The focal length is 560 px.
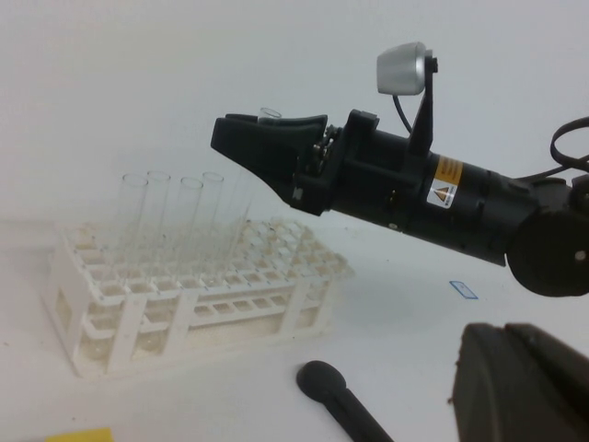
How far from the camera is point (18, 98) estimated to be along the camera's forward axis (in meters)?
0.52

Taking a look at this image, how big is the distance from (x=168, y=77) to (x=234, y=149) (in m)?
0.21

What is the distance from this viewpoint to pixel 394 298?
0.66m

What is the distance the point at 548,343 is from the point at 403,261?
0.68m

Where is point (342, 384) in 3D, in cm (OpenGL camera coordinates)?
(4.4, -12.8, -45.9)

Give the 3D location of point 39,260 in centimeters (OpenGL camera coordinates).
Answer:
(-23.7, -3.0, -53.4)

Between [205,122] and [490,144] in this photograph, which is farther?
[490,144]

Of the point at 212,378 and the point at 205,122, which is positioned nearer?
the point at 212,378

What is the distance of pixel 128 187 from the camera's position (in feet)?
1.43

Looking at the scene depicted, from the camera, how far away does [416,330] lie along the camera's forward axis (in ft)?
2.00

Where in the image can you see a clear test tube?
[269,115]

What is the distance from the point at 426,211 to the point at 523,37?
51.2 centimetres

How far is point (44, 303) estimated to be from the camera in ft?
1.56

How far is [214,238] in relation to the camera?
1.627 feet

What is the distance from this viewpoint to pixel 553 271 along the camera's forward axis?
363 millimetres

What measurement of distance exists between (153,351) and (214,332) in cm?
5.3

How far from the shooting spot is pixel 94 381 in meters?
0.41

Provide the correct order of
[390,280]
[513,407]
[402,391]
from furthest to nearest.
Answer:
[390,280] > [402,391] > [513,407]

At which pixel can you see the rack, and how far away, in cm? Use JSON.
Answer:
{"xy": [184, 304], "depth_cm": 42.5}
